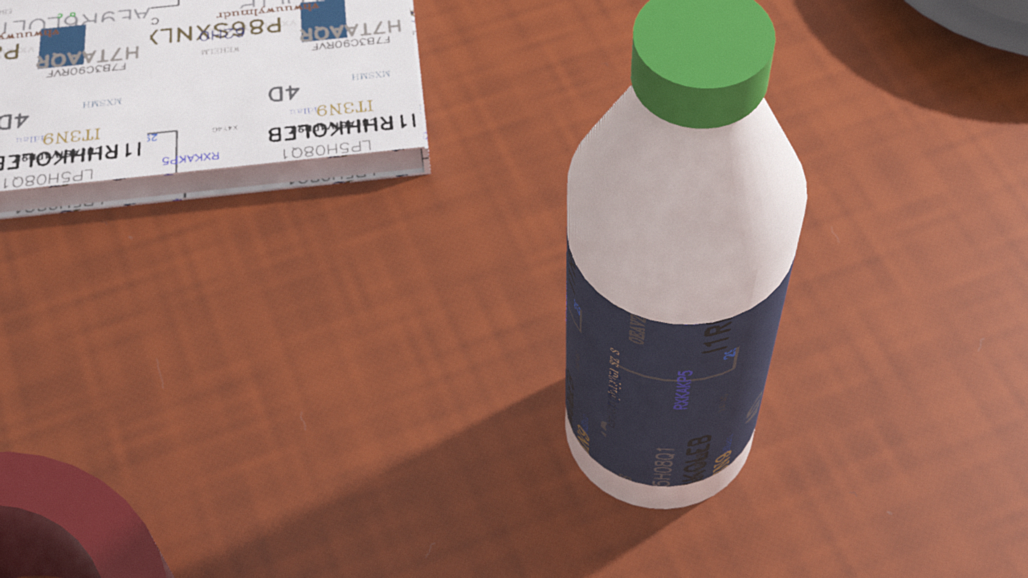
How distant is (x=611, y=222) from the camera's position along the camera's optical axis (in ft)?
1.128

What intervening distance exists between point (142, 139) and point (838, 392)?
24.6 cm

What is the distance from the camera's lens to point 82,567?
0.419 m

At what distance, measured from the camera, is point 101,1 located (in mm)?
544

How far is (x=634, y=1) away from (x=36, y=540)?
28.9cm

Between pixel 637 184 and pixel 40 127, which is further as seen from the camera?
pixel 40 127

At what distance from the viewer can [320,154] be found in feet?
1.646

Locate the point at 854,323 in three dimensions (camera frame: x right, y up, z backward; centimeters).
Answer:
(10.9, -1.1, -47.7)

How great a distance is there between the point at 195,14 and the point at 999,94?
0.289 metres

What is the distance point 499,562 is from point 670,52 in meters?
0.181

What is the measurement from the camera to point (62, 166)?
1.646ft

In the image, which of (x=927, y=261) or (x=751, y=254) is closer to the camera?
(x=751, y=254)

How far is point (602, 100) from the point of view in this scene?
53.1 cm

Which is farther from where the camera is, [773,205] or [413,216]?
[413,216]

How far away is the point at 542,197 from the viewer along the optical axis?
508 mm

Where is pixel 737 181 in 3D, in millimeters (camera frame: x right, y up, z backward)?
(50, 24, -331)

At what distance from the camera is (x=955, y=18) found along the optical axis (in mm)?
525
